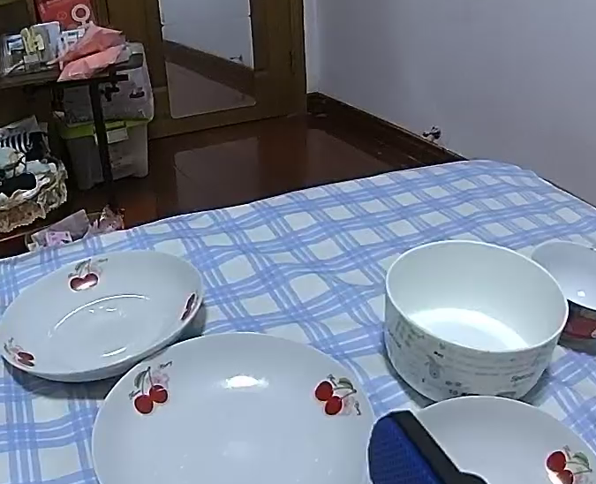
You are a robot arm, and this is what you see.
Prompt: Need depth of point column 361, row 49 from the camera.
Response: Around 211 centimetres.

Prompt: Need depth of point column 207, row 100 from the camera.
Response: Around 228 centimetres.

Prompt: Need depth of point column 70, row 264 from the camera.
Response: Around 51 centimetres.

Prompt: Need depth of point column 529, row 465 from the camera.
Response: Around 34 centimetres.

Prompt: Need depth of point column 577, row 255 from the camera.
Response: Around 49 centimetres.

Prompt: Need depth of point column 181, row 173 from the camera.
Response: Around 191 centimetres.

